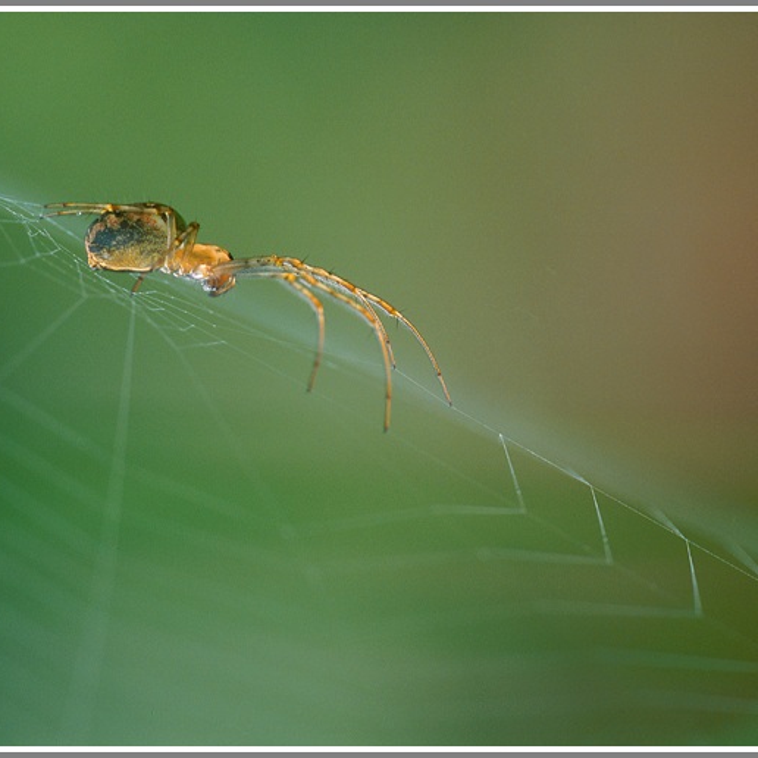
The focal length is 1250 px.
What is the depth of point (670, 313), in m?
0.069
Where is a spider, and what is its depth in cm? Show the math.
Pixel: (219, 271)
Endpoints: (52, 203), (439, 367)
Size in the image = √((439 - 52)² + (367 - 203)²) = 420 px
True size ≈ 2.1 cm
Distance = focal length · true size / size in the image = 1250 · 2.1 / 420 = 6.2 cm
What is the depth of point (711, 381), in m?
0.067
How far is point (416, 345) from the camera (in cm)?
6.6
